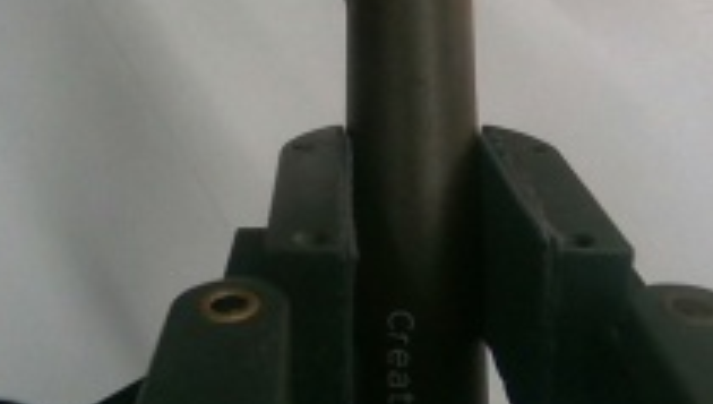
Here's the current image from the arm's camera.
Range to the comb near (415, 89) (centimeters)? 9.0 cm
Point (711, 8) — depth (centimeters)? 32.7 cm
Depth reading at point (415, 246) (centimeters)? 8.7 cm
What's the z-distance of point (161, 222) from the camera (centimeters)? 22.0 cm
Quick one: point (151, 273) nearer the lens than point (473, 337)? no
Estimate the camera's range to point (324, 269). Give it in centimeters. 7.3 cm
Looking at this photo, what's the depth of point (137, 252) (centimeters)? 21.4 cm
